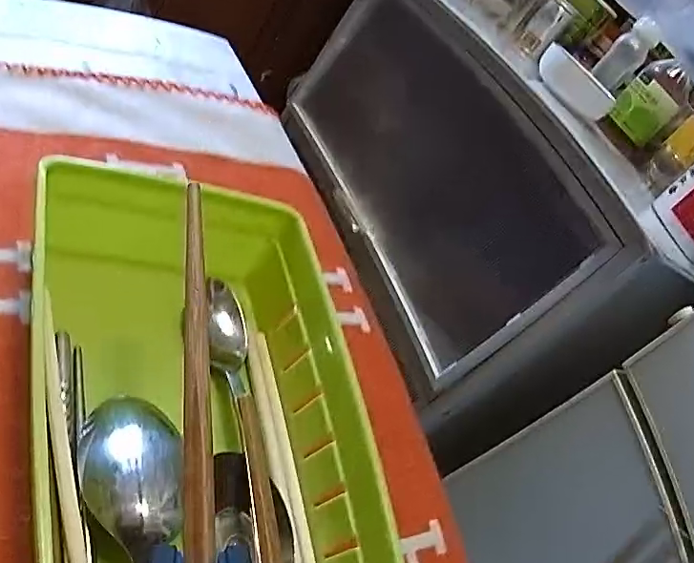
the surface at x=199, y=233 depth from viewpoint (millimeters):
175
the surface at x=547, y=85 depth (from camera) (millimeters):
685
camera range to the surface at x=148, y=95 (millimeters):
359
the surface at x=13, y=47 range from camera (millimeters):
328
